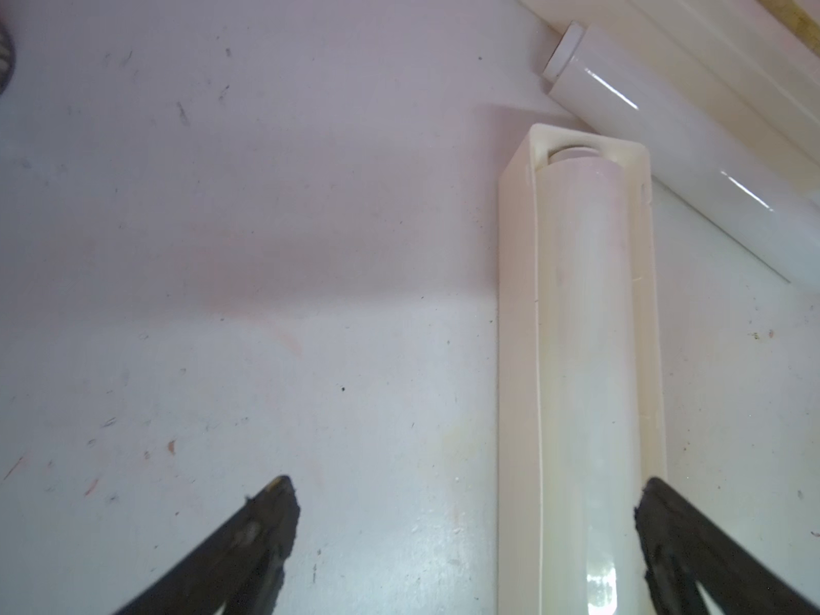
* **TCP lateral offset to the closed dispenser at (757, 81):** right: 23.9 cm
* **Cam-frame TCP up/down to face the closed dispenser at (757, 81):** up
